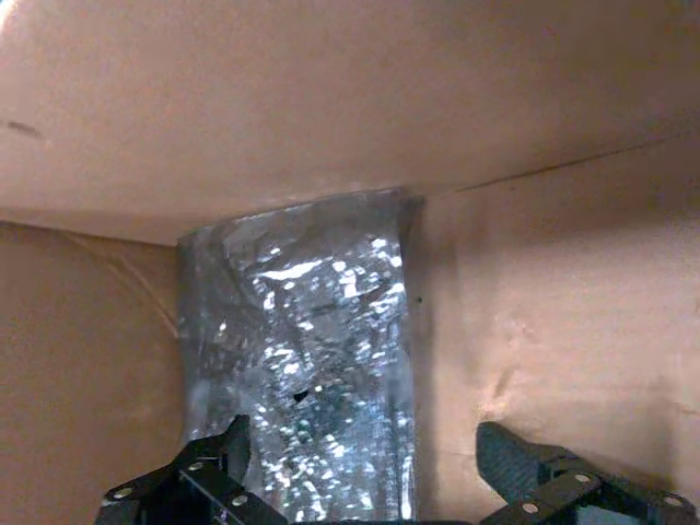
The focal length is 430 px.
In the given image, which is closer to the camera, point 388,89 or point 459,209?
point 388,89

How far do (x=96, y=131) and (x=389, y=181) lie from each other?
100mm

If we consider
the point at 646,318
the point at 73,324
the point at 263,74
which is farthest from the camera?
the point at 73,324

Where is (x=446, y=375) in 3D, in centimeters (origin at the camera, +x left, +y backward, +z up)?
(-4.1, -17.6, -4.7)

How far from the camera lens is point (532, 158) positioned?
0.488 feet

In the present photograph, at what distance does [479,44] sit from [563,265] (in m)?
0.097

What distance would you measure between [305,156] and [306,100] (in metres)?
0.037

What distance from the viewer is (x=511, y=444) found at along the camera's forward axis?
13.8 cm

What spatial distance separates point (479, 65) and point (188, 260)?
0.637 feet

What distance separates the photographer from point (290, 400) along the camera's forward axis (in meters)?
0.202

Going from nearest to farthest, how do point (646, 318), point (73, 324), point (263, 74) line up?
point (263, 74) < point (646, 318) < point (73, 324)

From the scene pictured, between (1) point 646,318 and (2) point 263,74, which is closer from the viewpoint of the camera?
(2) point 263,74

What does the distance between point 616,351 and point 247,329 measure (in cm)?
15.8

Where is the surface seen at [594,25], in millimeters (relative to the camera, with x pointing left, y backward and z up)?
(-45, -78, 43)

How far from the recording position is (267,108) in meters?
0.111

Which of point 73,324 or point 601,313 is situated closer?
point 601,313

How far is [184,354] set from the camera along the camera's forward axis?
0.807ft

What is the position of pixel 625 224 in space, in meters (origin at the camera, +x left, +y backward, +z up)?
(-0.092, -0.141, 0.012)

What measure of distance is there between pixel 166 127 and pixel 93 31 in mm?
39

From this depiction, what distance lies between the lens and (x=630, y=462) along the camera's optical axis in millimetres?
132

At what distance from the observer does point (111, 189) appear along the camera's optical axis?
170 millimetres

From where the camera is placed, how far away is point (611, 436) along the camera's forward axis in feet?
0.446

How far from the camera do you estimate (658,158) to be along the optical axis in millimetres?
137
